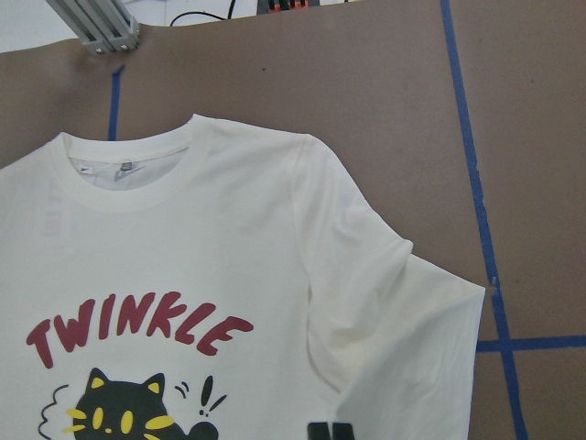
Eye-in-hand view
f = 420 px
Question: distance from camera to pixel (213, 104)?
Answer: 19.5 inches.

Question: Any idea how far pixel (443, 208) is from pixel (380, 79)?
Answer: 6.4 inches.

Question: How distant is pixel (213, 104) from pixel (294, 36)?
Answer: 5.0 inches.

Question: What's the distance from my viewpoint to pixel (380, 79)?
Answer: 18.6 inches.

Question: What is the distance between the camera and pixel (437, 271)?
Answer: 15.9 inches.

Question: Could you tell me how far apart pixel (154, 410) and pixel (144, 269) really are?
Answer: 5.5 inches.

